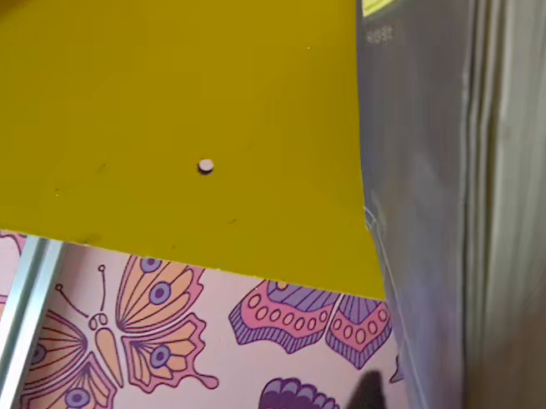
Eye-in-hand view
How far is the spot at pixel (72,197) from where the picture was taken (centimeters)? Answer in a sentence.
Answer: I'd say 24.5 centimetres.
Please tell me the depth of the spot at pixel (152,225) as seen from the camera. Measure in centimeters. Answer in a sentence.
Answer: It's about 24.9 centimetres away.
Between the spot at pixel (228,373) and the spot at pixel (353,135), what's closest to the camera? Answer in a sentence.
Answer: The spot at pixel (353,135) is the nearer one.
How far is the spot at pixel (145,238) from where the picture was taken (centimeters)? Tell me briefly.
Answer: Somewhere near 24.9 centimetres.
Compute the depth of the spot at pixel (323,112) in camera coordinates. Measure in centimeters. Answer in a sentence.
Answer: The depth is 24.5 centimetres.
